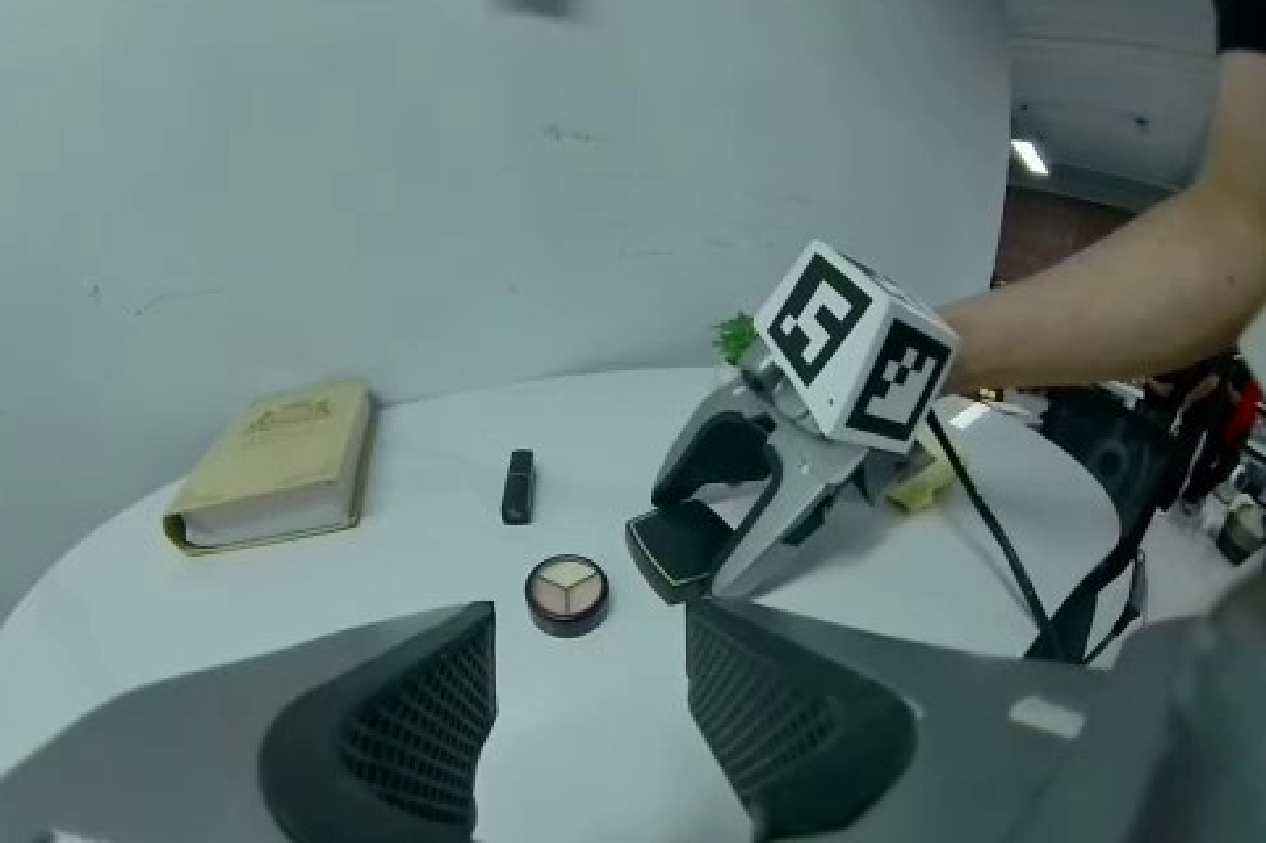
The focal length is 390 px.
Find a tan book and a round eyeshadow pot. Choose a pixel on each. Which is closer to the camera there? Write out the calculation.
Tan book: at (287, 466), depth ≈ 26.9 cm
Round eyeshadow pot: at (568, 589), depth ≈ 22.1 cm
Depths: 22.1 < 26.9
Answer: round eyeshadow pot
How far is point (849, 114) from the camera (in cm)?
58.8
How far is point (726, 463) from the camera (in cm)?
28.2
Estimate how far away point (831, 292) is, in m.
0.17
